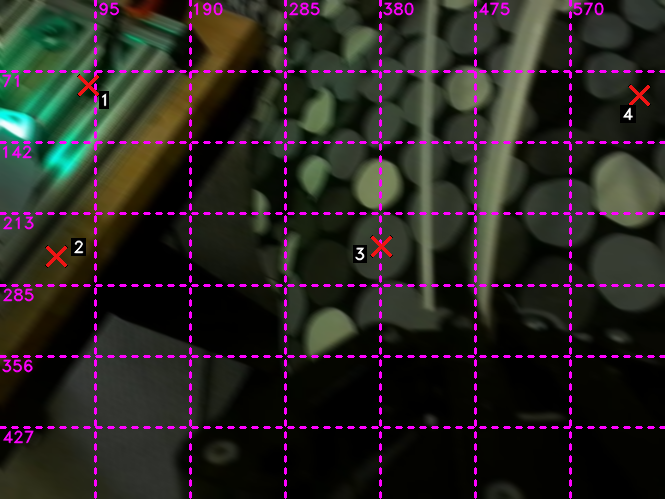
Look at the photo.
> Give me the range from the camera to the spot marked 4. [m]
Approx. 0.39 metres
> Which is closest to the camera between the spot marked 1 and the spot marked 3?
The spot marked 3
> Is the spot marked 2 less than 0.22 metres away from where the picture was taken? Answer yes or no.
No
